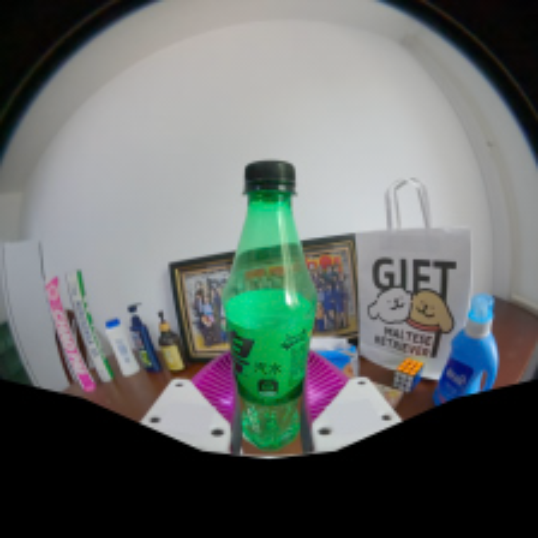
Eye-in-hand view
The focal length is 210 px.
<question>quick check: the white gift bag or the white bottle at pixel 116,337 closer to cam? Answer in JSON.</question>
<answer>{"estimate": "white gift bag"}</answer>
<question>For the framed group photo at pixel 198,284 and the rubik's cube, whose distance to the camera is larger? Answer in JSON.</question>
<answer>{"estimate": "framed group photo"}</answer>
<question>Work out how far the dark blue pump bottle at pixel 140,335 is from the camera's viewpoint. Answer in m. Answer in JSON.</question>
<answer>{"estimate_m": 0.558}</answer>
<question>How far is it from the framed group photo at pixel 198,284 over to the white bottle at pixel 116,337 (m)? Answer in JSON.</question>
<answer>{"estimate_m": 0.355}</answer>
